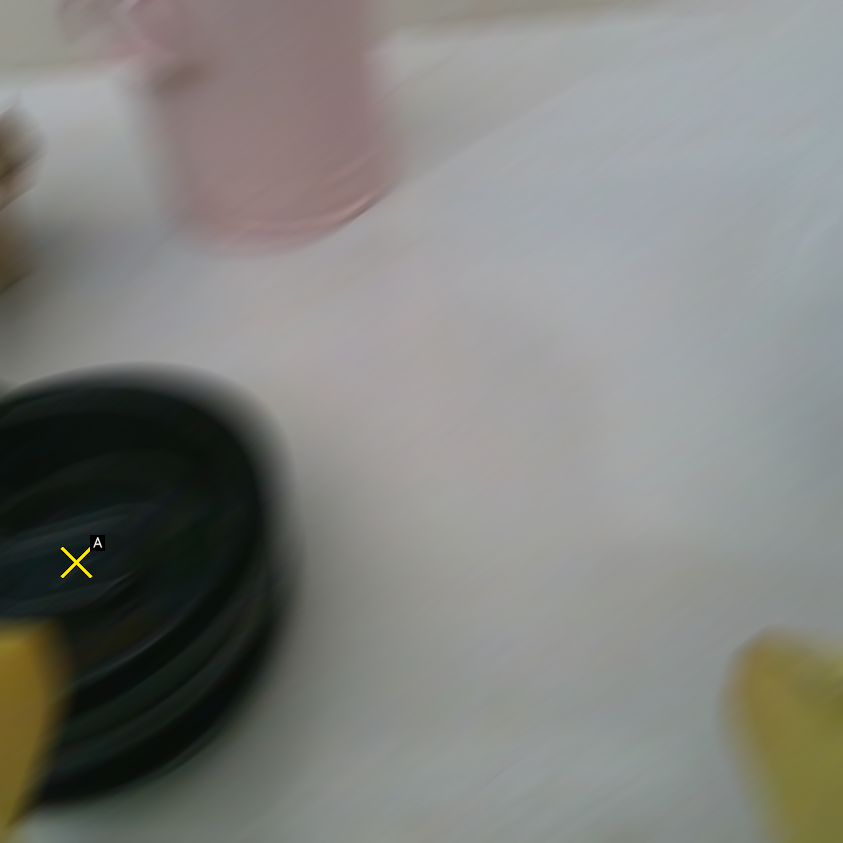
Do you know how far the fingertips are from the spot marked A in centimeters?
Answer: 8.6 centimeters
